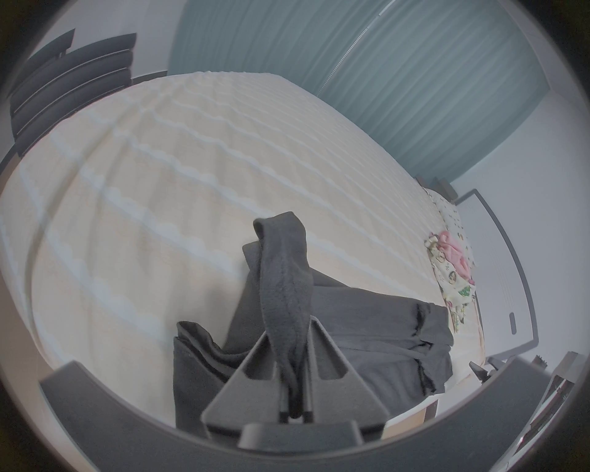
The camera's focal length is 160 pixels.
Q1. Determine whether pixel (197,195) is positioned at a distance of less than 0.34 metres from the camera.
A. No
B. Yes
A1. B

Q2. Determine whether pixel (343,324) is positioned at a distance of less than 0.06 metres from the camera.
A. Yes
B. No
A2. B

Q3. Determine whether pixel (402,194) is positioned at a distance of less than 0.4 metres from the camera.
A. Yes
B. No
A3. B

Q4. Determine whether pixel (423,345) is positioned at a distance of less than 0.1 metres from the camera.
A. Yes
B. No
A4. B

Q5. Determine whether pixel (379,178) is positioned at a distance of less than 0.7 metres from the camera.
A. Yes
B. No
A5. A

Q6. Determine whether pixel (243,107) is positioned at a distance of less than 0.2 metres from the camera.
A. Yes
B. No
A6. B

